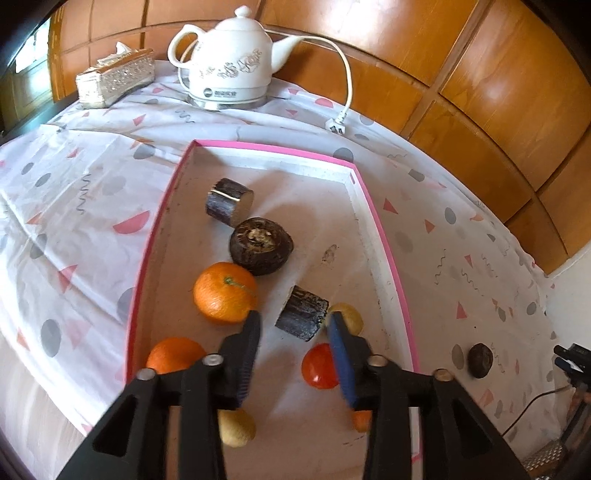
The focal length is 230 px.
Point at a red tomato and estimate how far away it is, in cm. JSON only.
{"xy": [318, 372], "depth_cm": 12.6}
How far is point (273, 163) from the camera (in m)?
0.241
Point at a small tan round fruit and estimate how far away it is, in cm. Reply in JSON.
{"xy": [236, 425], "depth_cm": 9.7}
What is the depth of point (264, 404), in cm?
12.7
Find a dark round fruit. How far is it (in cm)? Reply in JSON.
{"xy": [261, 245], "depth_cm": 16.0}
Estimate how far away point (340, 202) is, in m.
0.246
